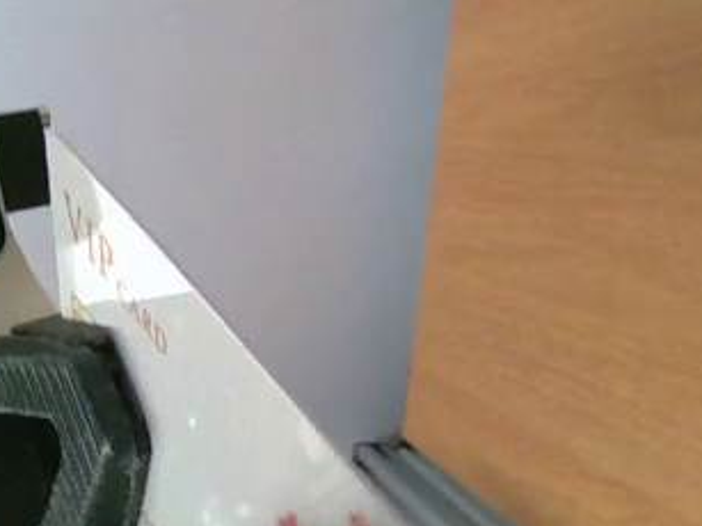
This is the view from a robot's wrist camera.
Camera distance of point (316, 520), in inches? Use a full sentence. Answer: The distance from the camera to point (316, 520) is 3.2 in.
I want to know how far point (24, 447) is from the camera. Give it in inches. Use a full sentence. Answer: The camera is separated from point (24, 447) by 6.2 in.
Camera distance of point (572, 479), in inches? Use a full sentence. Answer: The estimated depth of point (572, 479) from the camera is 18.0 in.
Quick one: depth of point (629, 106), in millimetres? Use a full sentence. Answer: From the viewpoint of this photo, point (629, 106) is 443 mm away.
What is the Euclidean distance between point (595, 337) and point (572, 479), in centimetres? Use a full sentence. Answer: A string stretched from point (595, 337) to point (572, 479) would measure 7.4 cm.
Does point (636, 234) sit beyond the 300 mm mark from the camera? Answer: Yes
